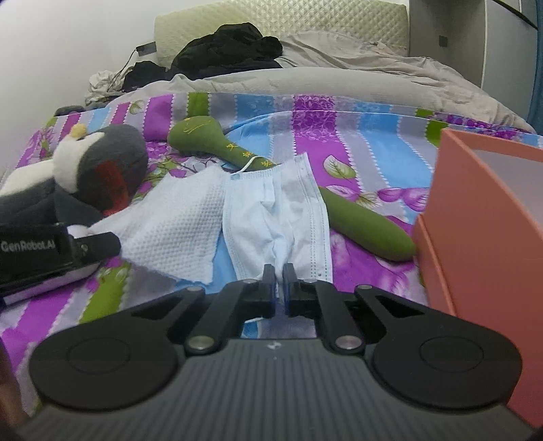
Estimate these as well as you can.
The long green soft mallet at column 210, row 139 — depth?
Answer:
37.9 centimeters, roughly.
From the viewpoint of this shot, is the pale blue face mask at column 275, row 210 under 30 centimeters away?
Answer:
Yes
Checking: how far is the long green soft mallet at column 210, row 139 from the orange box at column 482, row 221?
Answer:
It comes to 36.8 centimeters.
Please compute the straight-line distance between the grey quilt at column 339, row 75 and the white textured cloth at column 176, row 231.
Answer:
They're about 47.7 centimeters apart.
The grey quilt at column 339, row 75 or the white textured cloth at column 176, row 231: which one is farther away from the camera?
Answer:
The grey quilt is the more distant one.
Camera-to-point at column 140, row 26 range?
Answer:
It's 132.7 centimeters away.
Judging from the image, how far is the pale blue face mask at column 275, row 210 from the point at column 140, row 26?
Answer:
About 206.7 centimeters apart.
